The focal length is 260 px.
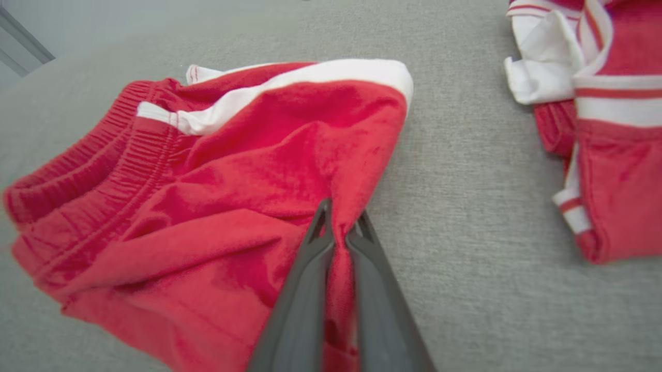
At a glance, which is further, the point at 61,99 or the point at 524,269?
the point at 61,99

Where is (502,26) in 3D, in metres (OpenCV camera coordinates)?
(0.126, -0.118, 0.184)

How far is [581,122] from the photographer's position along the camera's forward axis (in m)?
0.093

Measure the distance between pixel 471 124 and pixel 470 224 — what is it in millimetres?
58

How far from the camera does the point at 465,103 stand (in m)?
0.146

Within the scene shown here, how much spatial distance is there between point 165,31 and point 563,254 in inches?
17.73

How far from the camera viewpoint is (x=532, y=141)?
124mm

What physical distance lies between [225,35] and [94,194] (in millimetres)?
216

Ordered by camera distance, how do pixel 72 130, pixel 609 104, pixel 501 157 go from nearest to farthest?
pixel 609 104, pixel 501 157, pixel 72 130

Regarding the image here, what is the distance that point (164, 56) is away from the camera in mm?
270

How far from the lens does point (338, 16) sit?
24.5 cm

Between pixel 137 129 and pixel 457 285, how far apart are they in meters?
0.170

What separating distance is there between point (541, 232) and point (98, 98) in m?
0.364

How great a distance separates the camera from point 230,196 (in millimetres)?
116

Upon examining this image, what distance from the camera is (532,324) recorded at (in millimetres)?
88

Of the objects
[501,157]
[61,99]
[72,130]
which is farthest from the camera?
[61,99]

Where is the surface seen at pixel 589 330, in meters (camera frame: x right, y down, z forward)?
(0.089, 0.050, 0.083)

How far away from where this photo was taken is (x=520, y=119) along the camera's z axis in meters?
0.132

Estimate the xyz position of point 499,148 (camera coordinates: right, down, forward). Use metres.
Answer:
(0.083, -0.018, 0.126)

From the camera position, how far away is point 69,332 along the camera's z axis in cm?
12.4

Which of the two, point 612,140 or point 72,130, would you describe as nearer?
point 612,140

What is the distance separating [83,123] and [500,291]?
33.1cm

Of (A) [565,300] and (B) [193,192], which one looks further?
(B) [193,192]
